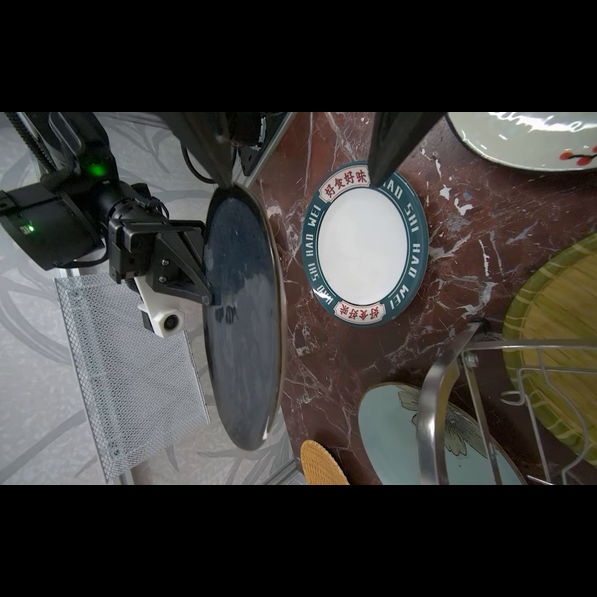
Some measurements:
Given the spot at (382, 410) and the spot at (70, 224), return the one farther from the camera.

The spot at (382, 410).

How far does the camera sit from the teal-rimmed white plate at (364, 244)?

29.2cm.

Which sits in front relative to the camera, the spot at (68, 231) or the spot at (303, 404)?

The spot at (68, 231).

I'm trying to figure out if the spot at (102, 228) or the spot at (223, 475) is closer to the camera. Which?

The spot at (102, 228).

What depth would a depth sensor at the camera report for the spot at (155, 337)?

52.6cm.

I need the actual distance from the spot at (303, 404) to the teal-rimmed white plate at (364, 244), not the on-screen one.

39.0cm.

